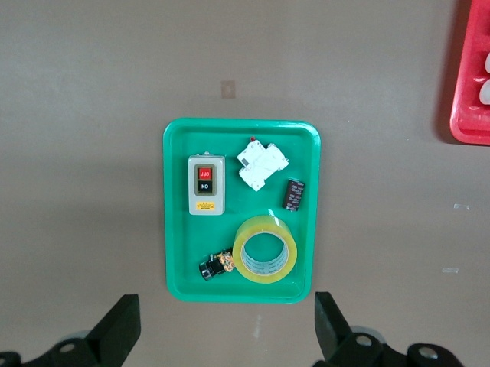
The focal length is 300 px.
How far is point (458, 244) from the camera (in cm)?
55.8
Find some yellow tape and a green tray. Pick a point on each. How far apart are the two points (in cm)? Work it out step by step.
Yellow tape: at (261, 271), depth ≈ 52.8 cm
Green tray: at (194, 237), depth ≈ 55.2 cm
Offset in the image plane ≈ 13.5 cm
Depth offset = 55.2 − 52.8 = 2.4 cm
Straight-line distance = √(offset in the image plane² + depth offset²) = √(13.5² + 2.4²) = 13.7 cm
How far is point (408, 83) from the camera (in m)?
0.503
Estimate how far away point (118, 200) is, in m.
0.540
